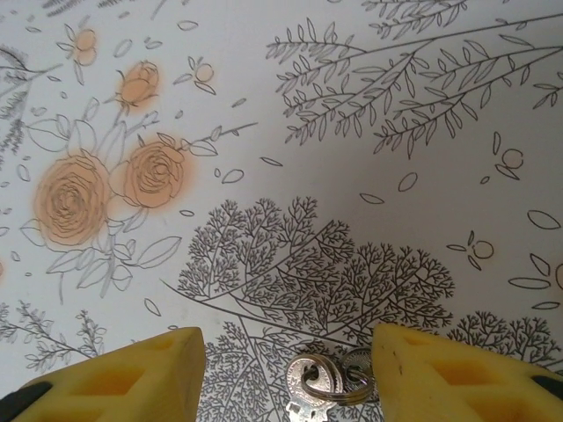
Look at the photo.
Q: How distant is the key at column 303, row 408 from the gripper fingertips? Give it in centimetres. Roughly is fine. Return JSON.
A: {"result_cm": 3}
